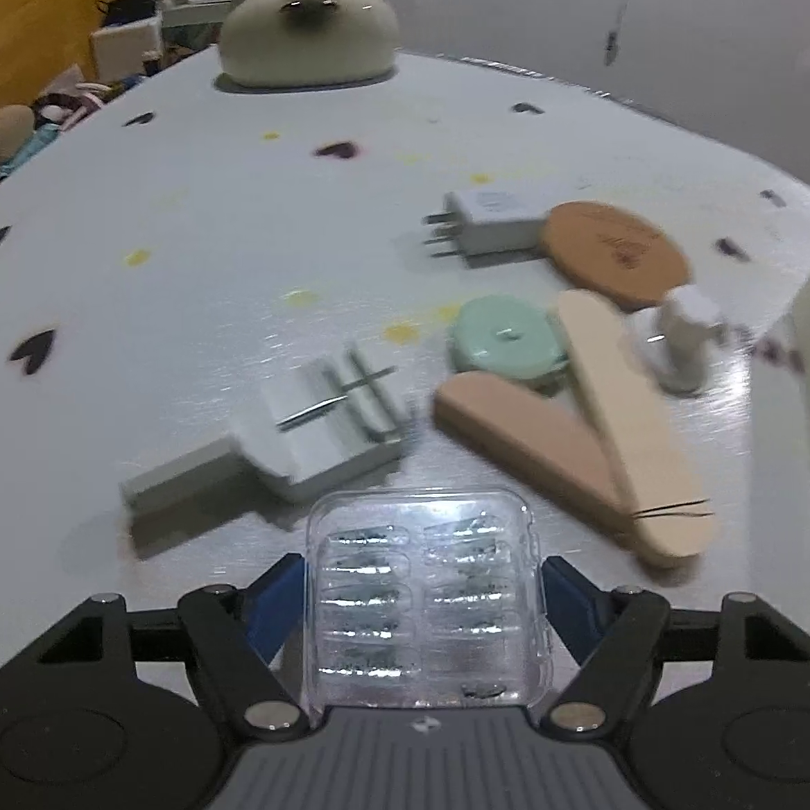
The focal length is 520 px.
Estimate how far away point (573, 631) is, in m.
0.113
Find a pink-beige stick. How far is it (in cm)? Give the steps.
Location: (516, 445)
Edges: (444, 381), (619, 493)
Span in pixels = sqrt((619 - 444)**2 + (493 - 381)**2) = 208 px
Actual span ~ 7.9 cm
Distance from the camera = focal length * actual span / span in pixels = 520 * 7.9 / 208 = 19.8 cm
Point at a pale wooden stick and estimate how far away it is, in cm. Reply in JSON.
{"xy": [634, 424], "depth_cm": 19.7}
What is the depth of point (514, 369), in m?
0.207
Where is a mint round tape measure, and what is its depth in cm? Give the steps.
Location: (505, 341)
Edges: (449, 325), (564, 352)
Span in pixels = sqrt((564 - 449)**2 + (352 - 325)**2) = 118 px
Actual span ~ 5.1 cm
Distance from the camera = focal length * actual span / span in pixels = 520 * 5.1 / 118 = 22.5 cm
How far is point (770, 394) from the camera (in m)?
0.237
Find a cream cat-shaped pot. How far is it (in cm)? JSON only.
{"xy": [308, 32], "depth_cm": 33.8}
